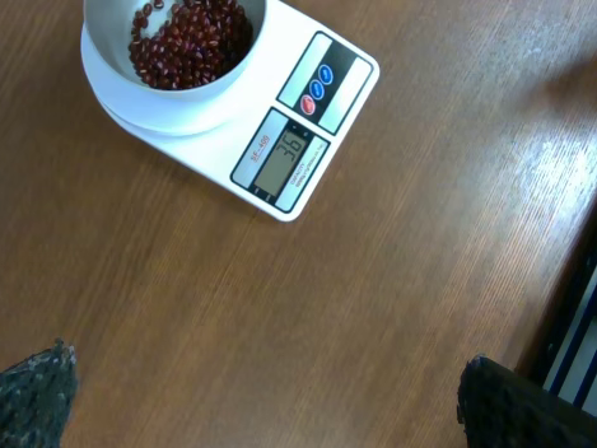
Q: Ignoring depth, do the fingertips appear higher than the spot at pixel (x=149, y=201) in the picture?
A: No.
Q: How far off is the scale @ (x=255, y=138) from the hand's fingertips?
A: 25.4 cm from the fingertips.
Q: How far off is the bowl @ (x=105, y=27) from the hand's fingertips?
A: 28.6 cm from the fingertips.
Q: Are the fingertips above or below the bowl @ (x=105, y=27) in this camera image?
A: In the camera image, the fingertips are below the bowl @ (x=105, y=27).
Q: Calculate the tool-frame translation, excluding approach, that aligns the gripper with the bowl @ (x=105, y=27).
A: It's 11.9 cm left and 7.3 cm up.
